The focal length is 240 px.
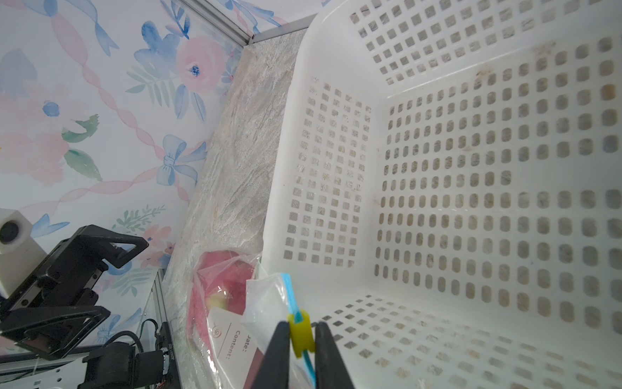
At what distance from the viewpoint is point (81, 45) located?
0.521 meters

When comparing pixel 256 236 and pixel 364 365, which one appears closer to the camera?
pixel 364 365

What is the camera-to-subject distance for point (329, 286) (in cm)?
21.8

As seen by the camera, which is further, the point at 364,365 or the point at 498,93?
the point at 498,93

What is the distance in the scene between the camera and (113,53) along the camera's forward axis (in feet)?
1.817

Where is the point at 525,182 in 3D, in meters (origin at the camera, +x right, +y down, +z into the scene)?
(0.154, -0.008, 0.174)

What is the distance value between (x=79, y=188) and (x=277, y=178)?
0.670m

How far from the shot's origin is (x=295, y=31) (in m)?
0.483

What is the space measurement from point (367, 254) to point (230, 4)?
0.614 meters

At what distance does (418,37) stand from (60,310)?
1.352 ft

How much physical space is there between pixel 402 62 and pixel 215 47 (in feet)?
2.044

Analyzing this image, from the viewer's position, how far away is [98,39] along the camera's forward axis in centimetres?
53.4

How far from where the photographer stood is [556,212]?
16.0 cm

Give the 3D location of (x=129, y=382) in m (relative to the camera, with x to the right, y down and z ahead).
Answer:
(-0.369, 0.357, 0.462)

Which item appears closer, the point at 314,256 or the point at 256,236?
the point at 314,256

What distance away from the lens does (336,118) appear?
0.239 metres

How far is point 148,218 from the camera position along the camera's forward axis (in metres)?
0.697

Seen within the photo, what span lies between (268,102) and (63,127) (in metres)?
0.491

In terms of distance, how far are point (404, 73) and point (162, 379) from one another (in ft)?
2.341

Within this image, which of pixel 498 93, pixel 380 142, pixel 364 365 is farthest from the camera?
pixel 380 142

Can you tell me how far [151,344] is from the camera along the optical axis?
58.9 cm

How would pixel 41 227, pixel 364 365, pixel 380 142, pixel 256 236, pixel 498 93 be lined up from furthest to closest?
pixel 41 227, pixel 256 236, pixel 380 142, pixel 498 93, pixel 364 365

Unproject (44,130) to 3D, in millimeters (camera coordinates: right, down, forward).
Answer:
(-603, -135, 522)
